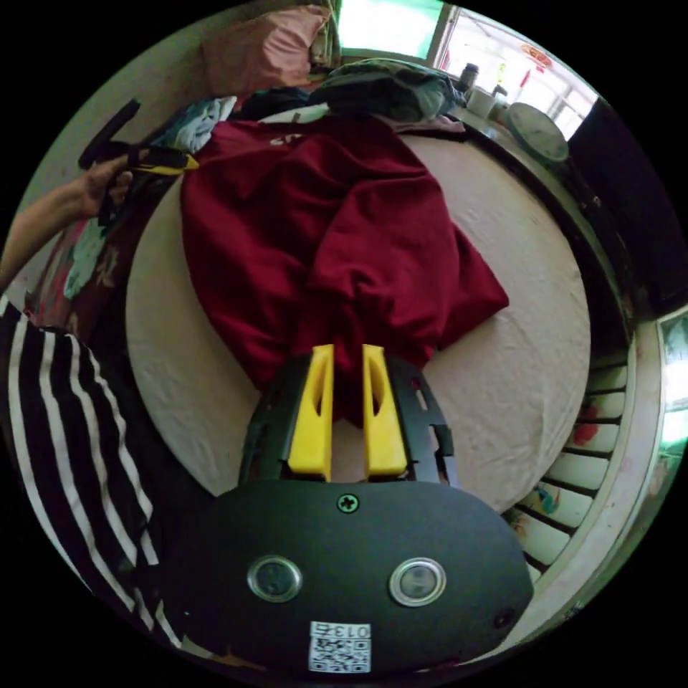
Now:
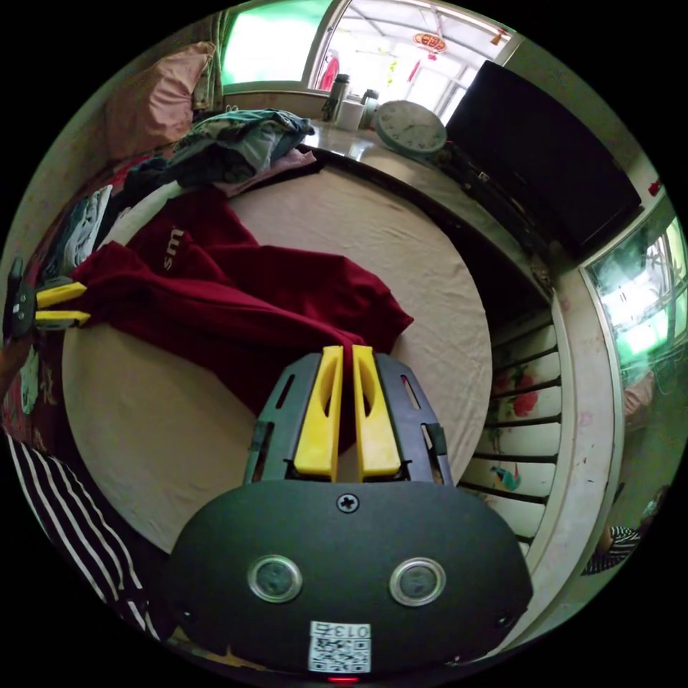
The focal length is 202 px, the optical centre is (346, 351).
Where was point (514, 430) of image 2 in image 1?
[567, 456]
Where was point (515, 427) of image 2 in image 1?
[569, 454]
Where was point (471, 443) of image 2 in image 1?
[562, 439]
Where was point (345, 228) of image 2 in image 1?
[497, 197]
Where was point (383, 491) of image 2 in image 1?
on the gripper
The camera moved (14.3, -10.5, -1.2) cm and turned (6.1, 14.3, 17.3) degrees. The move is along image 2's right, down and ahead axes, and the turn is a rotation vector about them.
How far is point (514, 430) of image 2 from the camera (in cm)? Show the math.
Same point in image 1: (567, 456)
Lens distortion: too large to triangulate
Depth: about 53.4 cm
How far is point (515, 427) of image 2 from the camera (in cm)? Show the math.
Same point in image 1: (569, 454)
Lens distortion: too large to triangulate
Depth: about 53.7 cm
